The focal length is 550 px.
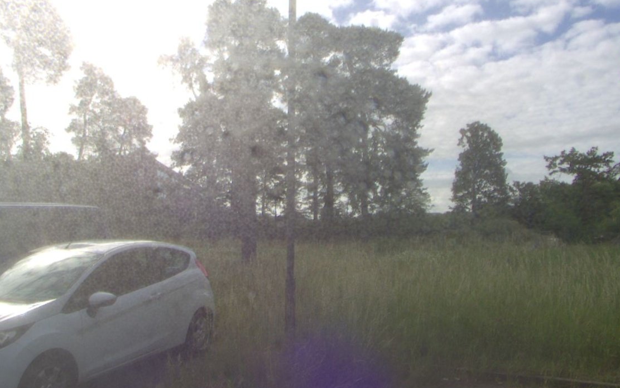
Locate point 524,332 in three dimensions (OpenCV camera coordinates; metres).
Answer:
(2.55, 1.62, 6.92)

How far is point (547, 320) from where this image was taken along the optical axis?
22.6 ft

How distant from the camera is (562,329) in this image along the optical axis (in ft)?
22.9

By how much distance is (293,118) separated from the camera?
5.61m

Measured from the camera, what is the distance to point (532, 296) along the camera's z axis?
301 inches

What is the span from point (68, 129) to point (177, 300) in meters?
65.4

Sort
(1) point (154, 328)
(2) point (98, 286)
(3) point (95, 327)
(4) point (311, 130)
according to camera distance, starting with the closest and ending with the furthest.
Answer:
1. (3) point (95, 327)
2. (1) point (154, 328)
3. (2) point (98, 286)
4. (4) point (311, 130)

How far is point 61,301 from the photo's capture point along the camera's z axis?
464 centimetres

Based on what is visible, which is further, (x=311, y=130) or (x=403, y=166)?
(x=311, y=130)

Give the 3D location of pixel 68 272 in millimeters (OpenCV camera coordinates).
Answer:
(-2988, 916, 6419)

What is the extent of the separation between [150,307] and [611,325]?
5310mm

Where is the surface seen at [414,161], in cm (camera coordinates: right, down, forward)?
(867, -263, 4859)

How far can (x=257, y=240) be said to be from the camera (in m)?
17.9

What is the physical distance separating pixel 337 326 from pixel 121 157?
196 ft

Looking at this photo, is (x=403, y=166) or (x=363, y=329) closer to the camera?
(x=363, y=329)

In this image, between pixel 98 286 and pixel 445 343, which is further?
pixel 445 343

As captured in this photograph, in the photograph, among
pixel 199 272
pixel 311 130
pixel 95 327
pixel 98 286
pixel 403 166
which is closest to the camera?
pixel 95 327

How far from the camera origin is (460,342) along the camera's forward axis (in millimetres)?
6865

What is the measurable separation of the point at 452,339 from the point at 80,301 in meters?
4.38

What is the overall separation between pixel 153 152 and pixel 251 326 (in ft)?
194

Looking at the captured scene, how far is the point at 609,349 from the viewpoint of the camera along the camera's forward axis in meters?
6.37

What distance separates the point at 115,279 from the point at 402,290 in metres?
3.58

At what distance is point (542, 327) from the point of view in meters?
6.73
